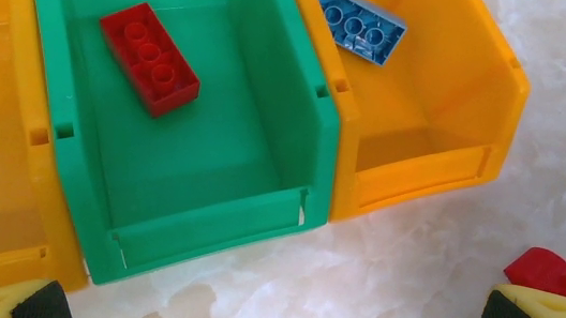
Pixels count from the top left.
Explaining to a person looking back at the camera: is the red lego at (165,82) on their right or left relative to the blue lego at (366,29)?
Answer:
right
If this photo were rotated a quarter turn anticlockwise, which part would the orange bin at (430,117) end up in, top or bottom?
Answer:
top
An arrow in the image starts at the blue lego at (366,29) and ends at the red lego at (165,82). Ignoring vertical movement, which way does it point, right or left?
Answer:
left
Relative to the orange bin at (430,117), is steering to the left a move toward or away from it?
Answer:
away from
